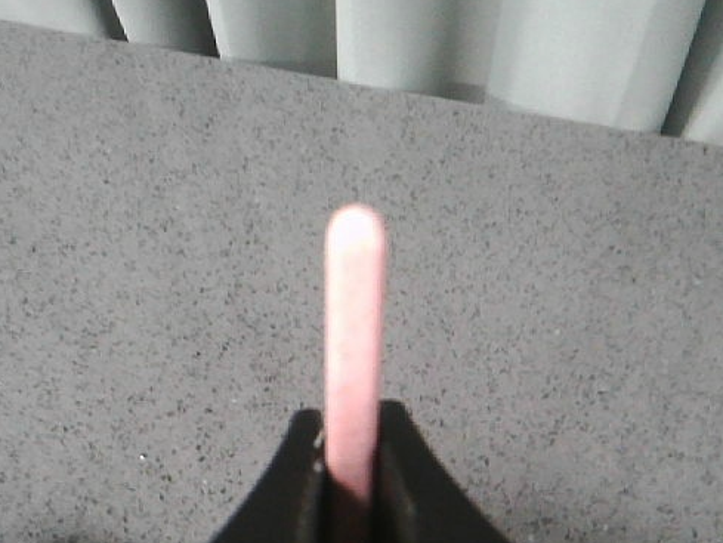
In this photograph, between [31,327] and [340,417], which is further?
[31,327]

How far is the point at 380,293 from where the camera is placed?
0.09 m

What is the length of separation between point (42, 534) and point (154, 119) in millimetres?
236

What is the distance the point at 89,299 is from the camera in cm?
34.8

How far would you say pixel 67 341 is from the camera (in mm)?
334

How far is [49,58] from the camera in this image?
459mm

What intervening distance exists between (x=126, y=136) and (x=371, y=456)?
362 mm

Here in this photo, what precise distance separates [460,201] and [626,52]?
0.11m

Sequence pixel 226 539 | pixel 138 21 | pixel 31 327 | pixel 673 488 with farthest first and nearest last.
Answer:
pixel 138 21, pixel 31 327, pixel 673 488, pixel 226 539

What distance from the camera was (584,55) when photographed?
37.8 cm

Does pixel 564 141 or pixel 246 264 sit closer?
pixel 246 264

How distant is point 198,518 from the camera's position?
0.930 ft

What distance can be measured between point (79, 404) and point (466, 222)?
0.20 m

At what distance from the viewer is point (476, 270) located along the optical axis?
1.145 feet

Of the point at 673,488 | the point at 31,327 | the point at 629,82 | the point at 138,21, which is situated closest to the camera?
the point at 673,488

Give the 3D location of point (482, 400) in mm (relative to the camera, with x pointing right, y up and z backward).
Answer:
(51, -54, -309)

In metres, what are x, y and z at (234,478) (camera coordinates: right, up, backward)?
(-0.051, -0.083, -0.292)

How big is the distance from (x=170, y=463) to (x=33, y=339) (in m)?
0.10

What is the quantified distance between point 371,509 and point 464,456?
0.22 m

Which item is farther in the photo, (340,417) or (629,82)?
(629,82)

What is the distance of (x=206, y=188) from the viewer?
388mm

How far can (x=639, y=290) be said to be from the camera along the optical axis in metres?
0.34

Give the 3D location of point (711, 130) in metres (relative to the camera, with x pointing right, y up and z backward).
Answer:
(0.183, 0.073, -0.387)
